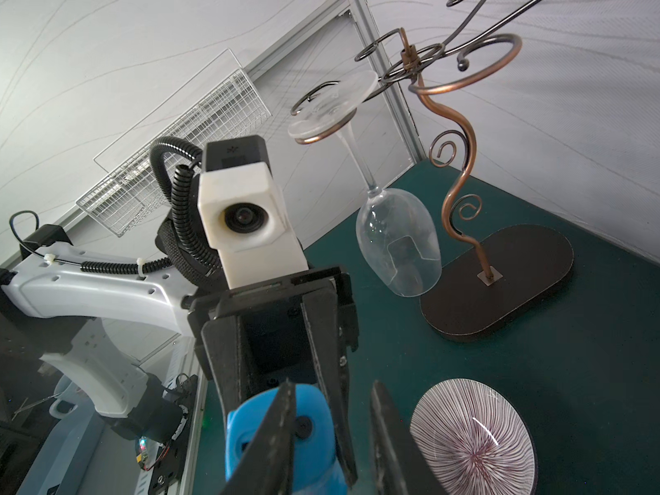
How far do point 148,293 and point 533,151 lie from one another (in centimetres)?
53.3

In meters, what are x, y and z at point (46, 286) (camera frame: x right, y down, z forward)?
(-0.283, 0.036, 0.276)

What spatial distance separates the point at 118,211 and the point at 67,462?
0.55 meters

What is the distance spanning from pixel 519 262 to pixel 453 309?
0.371 ft

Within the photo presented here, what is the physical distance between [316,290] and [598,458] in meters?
0.32

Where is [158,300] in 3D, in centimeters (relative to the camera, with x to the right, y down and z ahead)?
(-16.7, 4.7, 26.9)

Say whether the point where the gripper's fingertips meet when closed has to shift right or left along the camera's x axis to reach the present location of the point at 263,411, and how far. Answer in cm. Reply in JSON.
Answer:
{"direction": "left", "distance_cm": 2.1}

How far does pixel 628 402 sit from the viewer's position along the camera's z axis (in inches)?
10.70

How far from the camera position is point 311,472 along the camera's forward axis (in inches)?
3.34

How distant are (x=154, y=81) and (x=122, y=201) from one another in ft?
0.84

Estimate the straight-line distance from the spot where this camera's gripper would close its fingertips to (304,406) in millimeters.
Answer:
10

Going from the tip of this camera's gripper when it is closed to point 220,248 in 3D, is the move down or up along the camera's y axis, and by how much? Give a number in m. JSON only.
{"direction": "up", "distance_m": 0.049}

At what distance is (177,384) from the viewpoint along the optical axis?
636 millimetres

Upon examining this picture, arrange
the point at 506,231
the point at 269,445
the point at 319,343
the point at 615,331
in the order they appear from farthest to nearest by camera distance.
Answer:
the point at 506,231 → the point at 615,331 → the point at 319,343 → the point at 269,445

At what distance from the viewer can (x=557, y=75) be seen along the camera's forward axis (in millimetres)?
313

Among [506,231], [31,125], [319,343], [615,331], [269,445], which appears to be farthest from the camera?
[31,125]

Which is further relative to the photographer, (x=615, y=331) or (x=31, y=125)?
(x=31, y=125)

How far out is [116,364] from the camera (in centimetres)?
42.8

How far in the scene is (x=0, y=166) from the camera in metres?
0.56

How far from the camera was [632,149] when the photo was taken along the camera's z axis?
29.6 cm

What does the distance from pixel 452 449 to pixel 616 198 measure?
345 mm

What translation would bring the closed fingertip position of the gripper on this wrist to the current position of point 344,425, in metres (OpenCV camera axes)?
(0.006, 0.016, 0.013)

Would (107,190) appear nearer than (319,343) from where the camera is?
No

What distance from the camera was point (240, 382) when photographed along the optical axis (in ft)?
0.42

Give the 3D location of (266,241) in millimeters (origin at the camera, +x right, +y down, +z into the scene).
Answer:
(-38, -3, 168)

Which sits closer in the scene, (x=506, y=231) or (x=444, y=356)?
(x=444, y=356)

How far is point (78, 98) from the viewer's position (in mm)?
546
